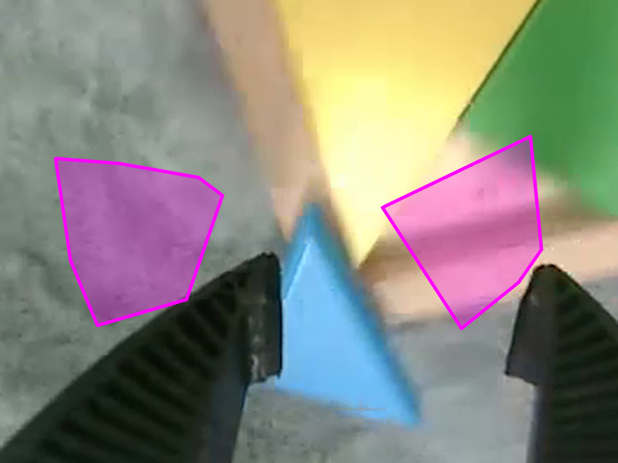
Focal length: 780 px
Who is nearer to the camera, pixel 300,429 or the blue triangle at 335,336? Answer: the blue triangle at 335,336
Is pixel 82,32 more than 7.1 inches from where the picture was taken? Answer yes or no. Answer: no
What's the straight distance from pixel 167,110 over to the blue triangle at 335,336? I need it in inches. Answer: ~2.0 inches
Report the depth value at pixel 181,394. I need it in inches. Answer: ~3.9 inches
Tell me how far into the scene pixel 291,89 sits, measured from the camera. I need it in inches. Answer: ~5.1 inches
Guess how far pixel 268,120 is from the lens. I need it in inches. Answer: ~5.3 inches
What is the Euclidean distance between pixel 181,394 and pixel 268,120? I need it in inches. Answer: ~2.1 inches
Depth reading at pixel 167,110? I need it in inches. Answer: ~5.5 inches
